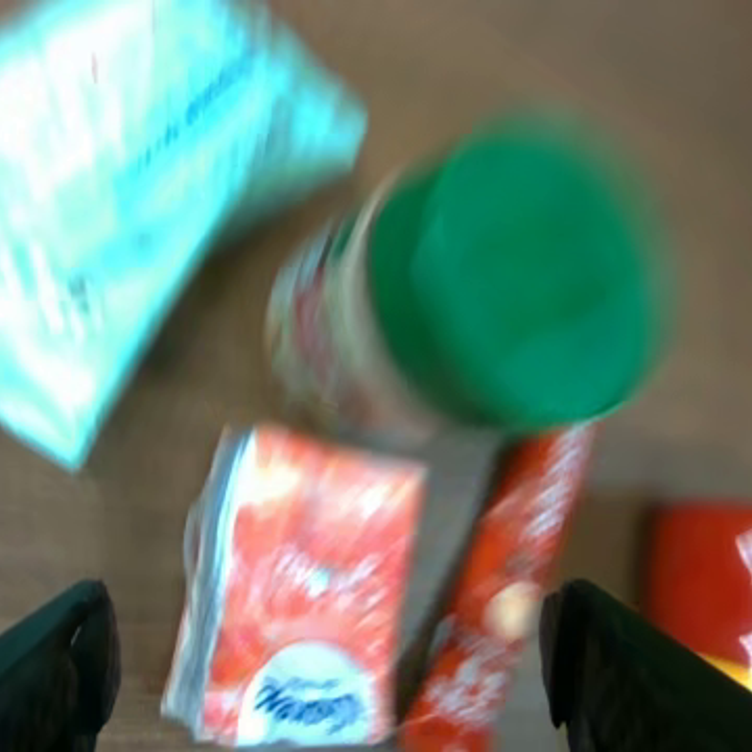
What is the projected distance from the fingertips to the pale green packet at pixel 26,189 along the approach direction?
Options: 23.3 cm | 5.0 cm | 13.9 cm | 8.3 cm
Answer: 8.3 cm
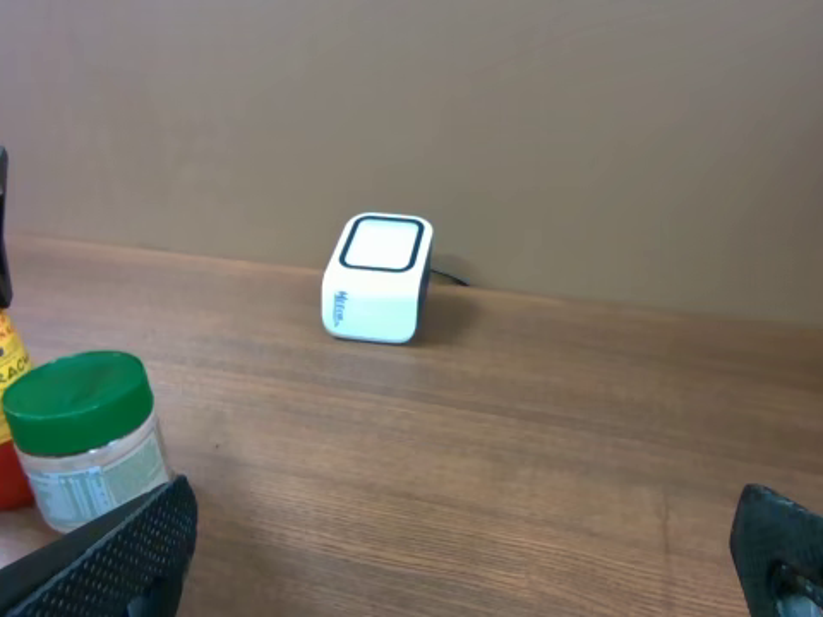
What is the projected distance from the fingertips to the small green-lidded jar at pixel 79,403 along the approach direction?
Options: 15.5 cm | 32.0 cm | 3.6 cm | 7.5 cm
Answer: 15.5 cm
